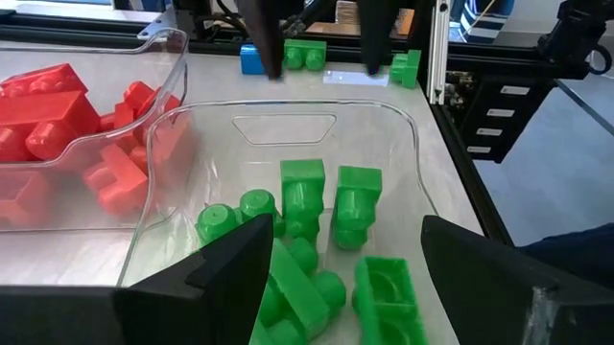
**Towing the blue block near (252, 67) and the stray green block near (359, 183) away from the lens together, is the blue block near (252, 67) the trailing one?
A. yes
B. no**
B

**Scanning the photo from the right edge inward, does the blue block near (252, 67) show up earlier than the stray green block near (359, 183)?
A. yes
B. no**
B

**Which appears later when sweeping across the photo from left to right, the stray green block near (359, 183) or the blue block near (252, 67)?
A. the blue block
B. the stray green block**
B

**Would a depth camera at this viewpoint give the stray green block near (359, 183) a lesser depth reading than the blue block near (252, 67)?
A. no
B. yes**
B

